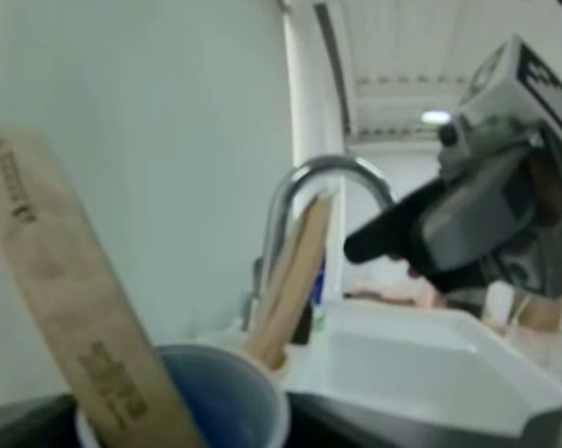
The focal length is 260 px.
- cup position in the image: x=239, y=423
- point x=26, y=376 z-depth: 16 cm
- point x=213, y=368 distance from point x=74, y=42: 44 cm
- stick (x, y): x=78, y=304
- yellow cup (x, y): not visible
